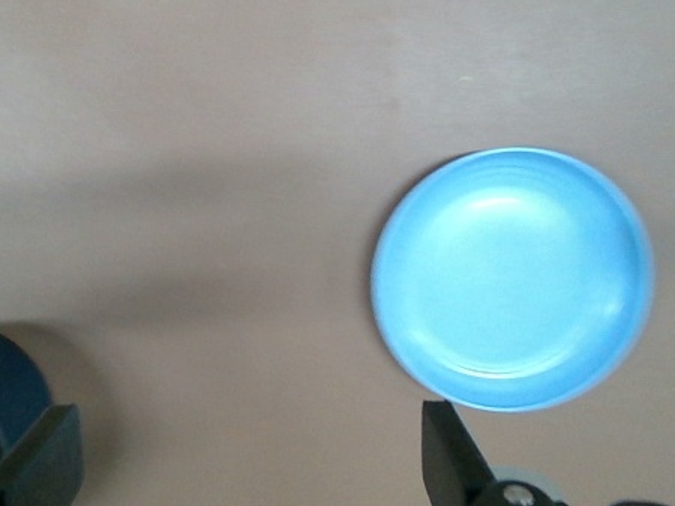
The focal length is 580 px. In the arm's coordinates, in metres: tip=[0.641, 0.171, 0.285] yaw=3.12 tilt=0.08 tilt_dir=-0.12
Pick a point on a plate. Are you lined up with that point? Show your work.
Plate: pixel (512, 277)
Spot straight below the gripper: (301, 237)
Gap right in the image ≈ 0.160 m
Gap up in the image ≈ -0.029 m
Image right, in the arm's axes = (cos(yaw), sin(yaw)) = (cos(3.12), sin(3.12)) = (-1.000, 0.022)
Image up, in the arm's axes = (-sin(yaw), cos(yaw)) = (-0.022, -1.000)
Move = gap right × image right + gap up × image up = 0.160 × (-1.000, 0.022) + (-0.029) × (-0.022, -1.000) = (-0.159, 0.033) m
Goal = tip + move = (0.641, 0.171) + (-0.159, 0.033) = (0.482, 0.204) m
Distance to move = √((-0.159)² + 0.033²) = 0.162 m
Lined up (within 0.02 m)? 0.162 ≥ 0.02, so no
